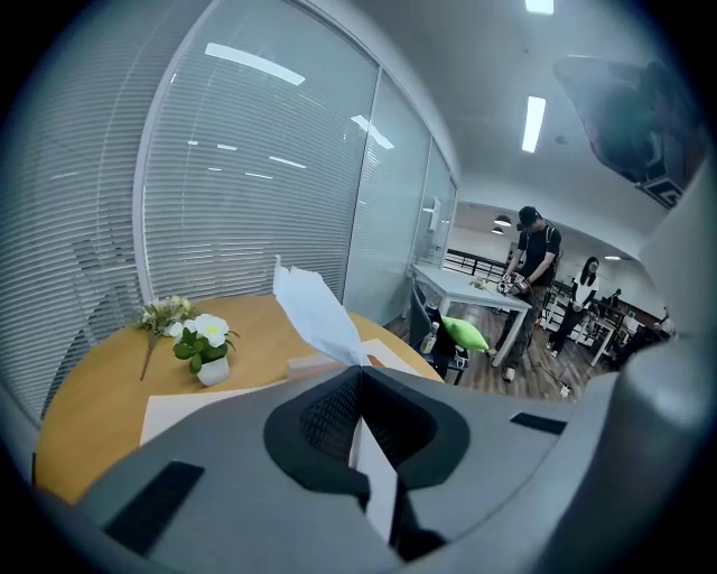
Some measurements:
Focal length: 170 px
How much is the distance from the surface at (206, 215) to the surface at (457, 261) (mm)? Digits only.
4622
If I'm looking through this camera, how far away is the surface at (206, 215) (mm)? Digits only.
508
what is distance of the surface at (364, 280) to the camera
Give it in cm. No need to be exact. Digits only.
145
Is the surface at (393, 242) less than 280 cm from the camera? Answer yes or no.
yes
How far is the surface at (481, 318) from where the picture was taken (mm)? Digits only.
2600
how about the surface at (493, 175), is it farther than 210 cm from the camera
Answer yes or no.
yes
